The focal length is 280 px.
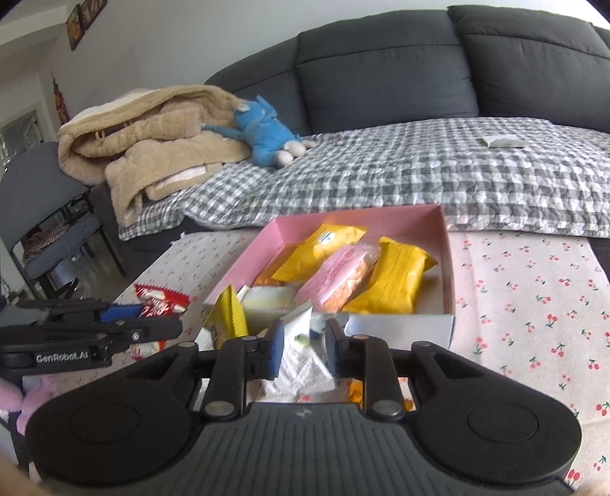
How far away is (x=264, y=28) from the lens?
95.9 cm

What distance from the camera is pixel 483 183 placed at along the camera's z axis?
32.7cm

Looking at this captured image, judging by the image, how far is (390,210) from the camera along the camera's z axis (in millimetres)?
364

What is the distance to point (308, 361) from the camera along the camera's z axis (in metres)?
0.217

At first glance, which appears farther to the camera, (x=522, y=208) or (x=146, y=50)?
(x=146, y=50)

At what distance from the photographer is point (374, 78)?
28.70 inches

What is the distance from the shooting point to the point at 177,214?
26.57 inches

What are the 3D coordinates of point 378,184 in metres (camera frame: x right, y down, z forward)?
(0.118, -0.116, 0.420)

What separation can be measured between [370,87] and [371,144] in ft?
0.909

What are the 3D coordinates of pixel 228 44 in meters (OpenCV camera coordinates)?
(-0.362, -1.048, 1.062)

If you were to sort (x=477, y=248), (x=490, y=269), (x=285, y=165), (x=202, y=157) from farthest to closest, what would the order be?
(x=202, y=157)
(x=285, y=165)
(x=477, y=248)
(x=490, y=269)

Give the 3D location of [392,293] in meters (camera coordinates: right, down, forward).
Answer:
(0.081, 0.031, 0.246)

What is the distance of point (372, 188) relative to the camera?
16.65 inches

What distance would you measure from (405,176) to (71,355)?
445mm

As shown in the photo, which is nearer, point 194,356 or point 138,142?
point 194,356

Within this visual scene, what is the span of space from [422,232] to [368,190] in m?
0.114

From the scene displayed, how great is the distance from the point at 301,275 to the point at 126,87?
2.013 m

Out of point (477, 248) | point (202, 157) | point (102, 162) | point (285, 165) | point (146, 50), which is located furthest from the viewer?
point (146, 50)

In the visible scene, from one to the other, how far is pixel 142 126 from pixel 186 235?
20.92 inches

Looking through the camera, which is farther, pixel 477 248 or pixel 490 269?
pixel 477 248

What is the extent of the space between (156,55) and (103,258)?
1754 mm

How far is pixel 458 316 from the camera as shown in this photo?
0.242 metres

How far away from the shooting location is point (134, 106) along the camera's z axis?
76.7 cm
